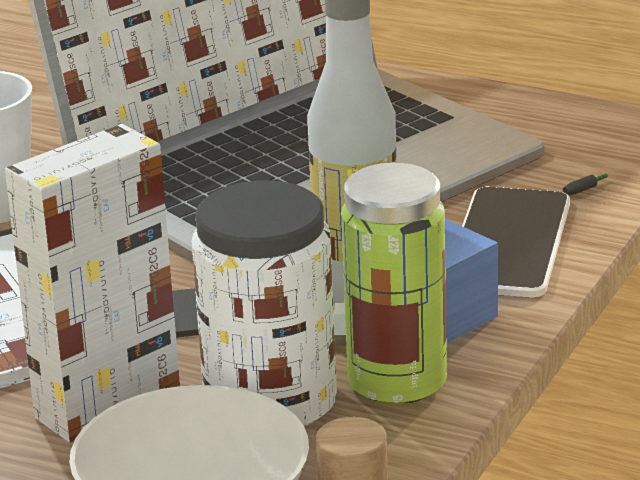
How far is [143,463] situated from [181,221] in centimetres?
31.3

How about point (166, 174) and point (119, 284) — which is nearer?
point (119, 284)

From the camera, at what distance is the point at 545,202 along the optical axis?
1669 mm

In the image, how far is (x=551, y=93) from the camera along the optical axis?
73.09 inches

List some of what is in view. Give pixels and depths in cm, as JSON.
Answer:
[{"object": "plug", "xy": [583, 184], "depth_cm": 169.4}]

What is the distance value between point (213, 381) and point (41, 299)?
12.3 cm

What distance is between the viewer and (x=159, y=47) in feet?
5.738

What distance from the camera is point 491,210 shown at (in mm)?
1662

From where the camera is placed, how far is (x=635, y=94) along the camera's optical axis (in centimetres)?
197.4

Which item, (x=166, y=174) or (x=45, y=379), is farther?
(x=166, y=174)

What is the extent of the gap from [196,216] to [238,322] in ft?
0.233

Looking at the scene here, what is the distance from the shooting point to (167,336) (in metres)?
1.447

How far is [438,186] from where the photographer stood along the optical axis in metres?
1.397

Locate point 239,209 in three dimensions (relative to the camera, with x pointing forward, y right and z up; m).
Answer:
(1.388, -0.050, 0.019)

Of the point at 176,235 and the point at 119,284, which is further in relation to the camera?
the point at 176,235

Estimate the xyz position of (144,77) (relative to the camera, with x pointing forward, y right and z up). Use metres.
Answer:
(1.744, -0.137, 0.127)

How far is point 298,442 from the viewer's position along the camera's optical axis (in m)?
1.353

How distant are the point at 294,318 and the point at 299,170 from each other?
35.7 cm
